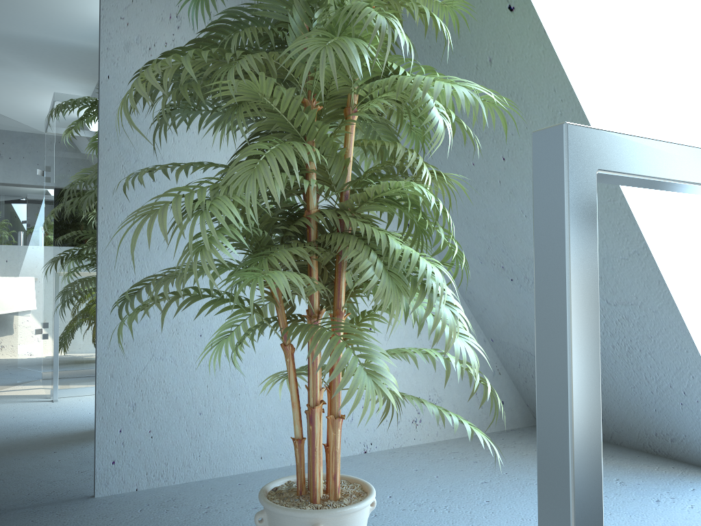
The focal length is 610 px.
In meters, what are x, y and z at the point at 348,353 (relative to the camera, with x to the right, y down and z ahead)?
(0.00, 0.19, 1.24)

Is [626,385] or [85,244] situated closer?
[85,244]

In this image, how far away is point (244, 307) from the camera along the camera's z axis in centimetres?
142

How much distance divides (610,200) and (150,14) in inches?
72.2

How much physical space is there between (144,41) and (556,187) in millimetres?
2295

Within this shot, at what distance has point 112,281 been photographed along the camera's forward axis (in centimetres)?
224

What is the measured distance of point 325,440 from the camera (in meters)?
2.66

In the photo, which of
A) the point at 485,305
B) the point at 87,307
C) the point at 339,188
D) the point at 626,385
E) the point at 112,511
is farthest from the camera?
the point at 485,305

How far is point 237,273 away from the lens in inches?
48.1

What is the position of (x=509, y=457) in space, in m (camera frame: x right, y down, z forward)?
(0.70, 0.86, 2.67)

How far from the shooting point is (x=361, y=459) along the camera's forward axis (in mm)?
2661

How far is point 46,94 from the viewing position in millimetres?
2172

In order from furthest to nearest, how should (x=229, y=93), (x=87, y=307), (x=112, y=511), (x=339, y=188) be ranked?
1. (x=87, y=307)
2. (x=112, y=511)
3. (x=339, y=188)
4. (x=229, y=93)

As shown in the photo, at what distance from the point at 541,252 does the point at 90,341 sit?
2130mm

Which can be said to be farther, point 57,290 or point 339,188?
point 57,290

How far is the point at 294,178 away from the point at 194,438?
1.44m

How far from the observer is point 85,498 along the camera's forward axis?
7.14 feet

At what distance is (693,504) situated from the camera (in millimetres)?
2096

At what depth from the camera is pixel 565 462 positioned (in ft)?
1.25

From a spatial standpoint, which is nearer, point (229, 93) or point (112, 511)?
point (229, 93)

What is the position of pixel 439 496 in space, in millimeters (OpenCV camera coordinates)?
(322, 841, 2189)

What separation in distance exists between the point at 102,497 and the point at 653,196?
2.21 meters

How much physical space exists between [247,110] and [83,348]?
4.37 feet
